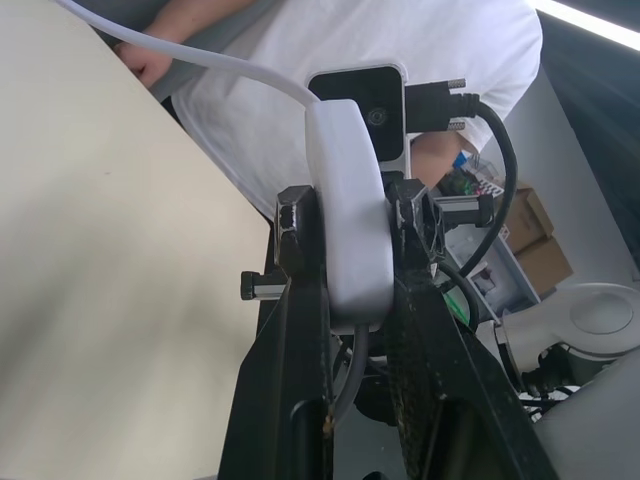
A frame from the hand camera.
[request] Let me know whether the spot at (480, 372) is farther from the camera than 3.9 cm.
[reply] yes
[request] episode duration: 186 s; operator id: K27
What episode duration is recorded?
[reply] The recorded episode duration is 186 s.
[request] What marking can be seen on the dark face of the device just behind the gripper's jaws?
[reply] There is a small, pale circular marking on the dark face.
[request] distance between the spot at (345, 209) and the spot at (200, 272)?
[reply] 34.3 cm
[request] Can you see whether the spot at (345, 209) or the spot at (554, 339) is farther from the camera?
[reply] the spot at (554, 339)
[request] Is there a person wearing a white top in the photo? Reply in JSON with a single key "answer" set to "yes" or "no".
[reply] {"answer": "yes"}
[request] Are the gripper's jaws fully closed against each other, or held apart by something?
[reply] The jaws are held partly open, with a white object between them.
